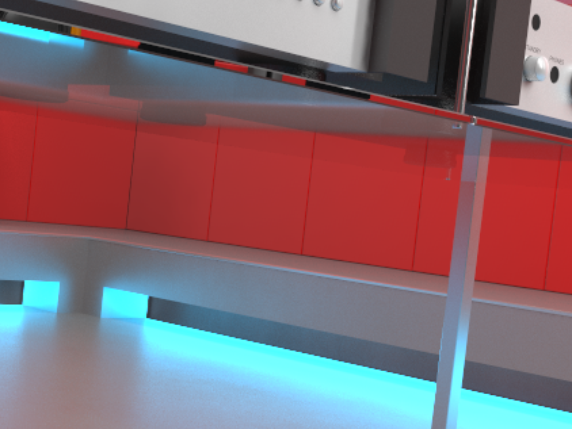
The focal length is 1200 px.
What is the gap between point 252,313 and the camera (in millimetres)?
3366

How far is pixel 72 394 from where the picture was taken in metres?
2.37

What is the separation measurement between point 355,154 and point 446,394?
21.2 inches

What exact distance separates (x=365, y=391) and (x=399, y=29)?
2251 mm

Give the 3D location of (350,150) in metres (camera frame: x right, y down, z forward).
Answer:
(0.06, -0.06, 1.12)

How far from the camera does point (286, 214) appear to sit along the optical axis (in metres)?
4.40

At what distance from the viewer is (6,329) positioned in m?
3.26

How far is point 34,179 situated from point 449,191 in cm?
168

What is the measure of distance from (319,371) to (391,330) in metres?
0.23

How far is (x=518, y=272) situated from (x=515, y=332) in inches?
37.5

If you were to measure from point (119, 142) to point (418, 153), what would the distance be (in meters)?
4.00

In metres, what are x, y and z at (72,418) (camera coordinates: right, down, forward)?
(-0.38, 0.36, 2.12)

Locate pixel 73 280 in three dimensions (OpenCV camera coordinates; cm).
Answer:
(-68, 21, 386)

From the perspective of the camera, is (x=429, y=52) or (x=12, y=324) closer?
(x=429, y=52)

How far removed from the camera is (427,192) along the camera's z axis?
397 cm

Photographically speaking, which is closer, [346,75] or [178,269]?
[346,75]

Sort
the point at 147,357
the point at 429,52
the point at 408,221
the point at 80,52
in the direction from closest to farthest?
the point at 80,52
the point at 429,52
the point at 147,357
the point at 408,221

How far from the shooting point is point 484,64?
74 centimetres

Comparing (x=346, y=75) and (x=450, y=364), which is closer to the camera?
(x=346, y=75)

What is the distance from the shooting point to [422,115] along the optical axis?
2.19 feet

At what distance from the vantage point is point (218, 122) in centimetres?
92

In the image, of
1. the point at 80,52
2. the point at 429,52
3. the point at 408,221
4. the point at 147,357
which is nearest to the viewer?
the point at 80,52

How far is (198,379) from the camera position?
2749 millimetres
